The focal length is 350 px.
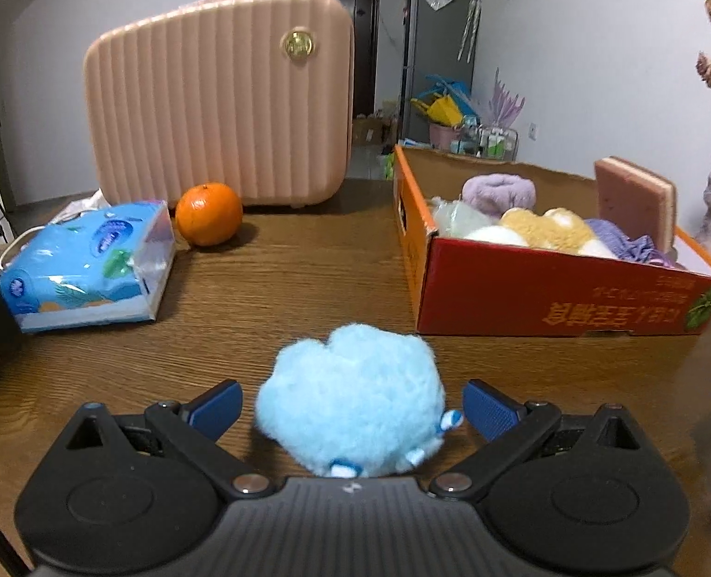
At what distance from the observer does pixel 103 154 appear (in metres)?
0.296

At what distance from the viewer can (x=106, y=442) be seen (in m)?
0.065

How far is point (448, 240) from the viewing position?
17.5 cm

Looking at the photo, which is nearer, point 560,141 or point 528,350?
point 528,350

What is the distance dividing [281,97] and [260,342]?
22.5 centimetres

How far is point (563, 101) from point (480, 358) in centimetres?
156.5

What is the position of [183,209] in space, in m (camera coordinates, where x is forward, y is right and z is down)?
(0.273, -0.151, -0.071)

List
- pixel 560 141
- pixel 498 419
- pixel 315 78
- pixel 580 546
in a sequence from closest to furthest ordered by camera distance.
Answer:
pixel 580 546
pixel 498 419
pixel 315 78
pixel 560 141

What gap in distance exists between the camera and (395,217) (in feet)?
1.187

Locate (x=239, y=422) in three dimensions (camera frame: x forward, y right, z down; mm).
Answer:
(159, -59, 67)

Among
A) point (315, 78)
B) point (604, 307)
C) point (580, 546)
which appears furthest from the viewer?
point (315, 78)

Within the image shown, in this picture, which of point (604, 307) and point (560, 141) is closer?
point (604, 307)

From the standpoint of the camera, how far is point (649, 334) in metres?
0.216

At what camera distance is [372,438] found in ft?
0.402

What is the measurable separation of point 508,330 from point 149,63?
39.8 cm

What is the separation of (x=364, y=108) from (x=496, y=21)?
2.607 metres

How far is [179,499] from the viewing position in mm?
49

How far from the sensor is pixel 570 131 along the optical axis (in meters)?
1.159

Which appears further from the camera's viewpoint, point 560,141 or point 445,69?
point 445,69

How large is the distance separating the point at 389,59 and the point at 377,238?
14.634 ft

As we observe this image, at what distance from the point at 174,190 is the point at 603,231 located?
1.457ft

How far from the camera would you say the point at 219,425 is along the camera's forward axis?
0.368ft

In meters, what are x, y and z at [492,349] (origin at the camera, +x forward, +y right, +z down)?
(0.207, 0.088, 0.039)
